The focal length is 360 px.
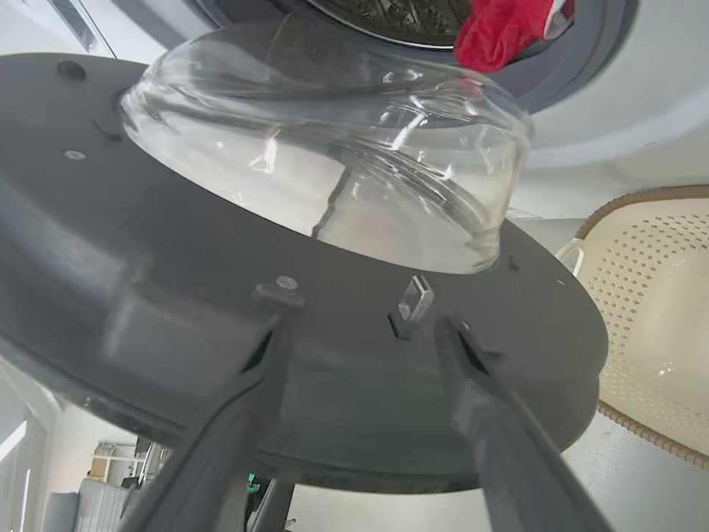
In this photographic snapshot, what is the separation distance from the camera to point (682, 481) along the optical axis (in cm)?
40.6

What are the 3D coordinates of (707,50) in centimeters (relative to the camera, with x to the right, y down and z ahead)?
(20.0, -12.2, 19.5)

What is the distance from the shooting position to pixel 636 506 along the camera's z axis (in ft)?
1.448

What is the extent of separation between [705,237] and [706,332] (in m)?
0.130

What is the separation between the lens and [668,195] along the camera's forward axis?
0.367m

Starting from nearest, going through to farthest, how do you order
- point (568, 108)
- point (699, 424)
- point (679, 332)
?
1. point (568, 108)
2. point (699, 424)
3. point (679, 332)

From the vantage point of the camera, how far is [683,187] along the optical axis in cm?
35.0

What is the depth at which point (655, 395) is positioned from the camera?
0.405 metres

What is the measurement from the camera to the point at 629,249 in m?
0.414

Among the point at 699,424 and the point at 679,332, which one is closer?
the point at 699,424

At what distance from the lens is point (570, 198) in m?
0.504

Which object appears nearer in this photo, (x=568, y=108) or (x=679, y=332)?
(x=568, y=108)

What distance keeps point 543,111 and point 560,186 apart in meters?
0.177

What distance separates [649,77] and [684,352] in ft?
1.222

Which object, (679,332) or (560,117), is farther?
(679,332)

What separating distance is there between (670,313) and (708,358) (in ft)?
0.216

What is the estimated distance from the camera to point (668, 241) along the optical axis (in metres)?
0.400

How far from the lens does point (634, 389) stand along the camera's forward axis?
1.327 feet

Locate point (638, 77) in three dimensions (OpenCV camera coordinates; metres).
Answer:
(0.194, -0.128, 0.241)

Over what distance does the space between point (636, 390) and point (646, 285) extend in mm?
122

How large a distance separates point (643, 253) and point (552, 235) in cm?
27.1

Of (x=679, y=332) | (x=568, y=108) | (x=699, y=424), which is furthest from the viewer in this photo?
(x=679, y=332)

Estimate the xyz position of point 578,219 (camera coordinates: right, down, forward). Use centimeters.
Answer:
(38.6, -8.1, 62.2)
